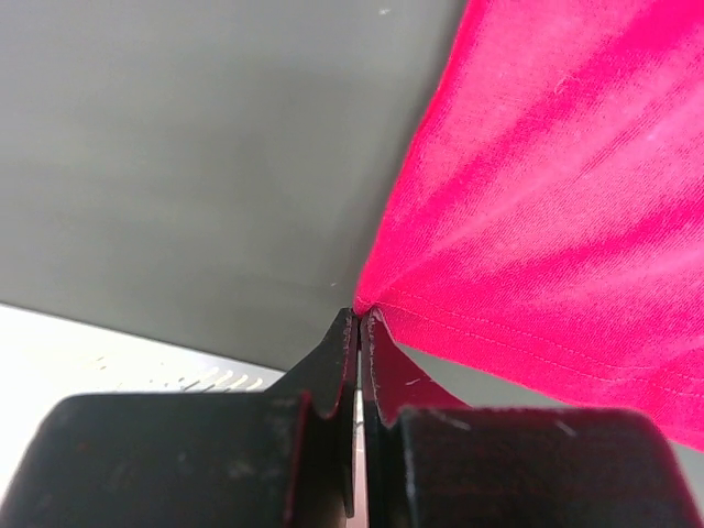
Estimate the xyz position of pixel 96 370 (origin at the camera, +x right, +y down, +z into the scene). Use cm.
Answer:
(-10.3, 4.1, 16.7)

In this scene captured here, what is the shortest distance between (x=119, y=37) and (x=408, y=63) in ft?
0.252

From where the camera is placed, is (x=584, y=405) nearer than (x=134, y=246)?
Yes

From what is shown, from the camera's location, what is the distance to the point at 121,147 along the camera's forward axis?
13.2 cm

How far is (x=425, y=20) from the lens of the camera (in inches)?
3.88

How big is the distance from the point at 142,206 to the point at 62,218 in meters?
0.035

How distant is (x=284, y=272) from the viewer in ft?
0.489

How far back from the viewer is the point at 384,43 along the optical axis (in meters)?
0.103

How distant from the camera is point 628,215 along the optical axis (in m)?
0.117

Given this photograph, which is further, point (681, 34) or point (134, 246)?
point (134, 246)

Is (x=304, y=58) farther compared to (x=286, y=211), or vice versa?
(x=286, y=211)

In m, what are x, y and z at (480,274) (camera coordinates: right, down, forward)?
(0.038, 0.003, 0.133)

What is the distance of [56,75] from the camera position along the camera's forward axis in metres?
0.122

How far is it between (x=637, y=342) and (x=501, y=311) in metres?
0.045

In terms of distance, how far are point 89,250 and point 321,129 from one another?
0.344ft

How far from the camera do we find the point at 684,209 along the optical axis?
11.4cm

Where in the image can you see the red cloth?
(550, 198)

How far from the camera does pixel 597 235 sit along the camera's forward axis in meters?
0.121
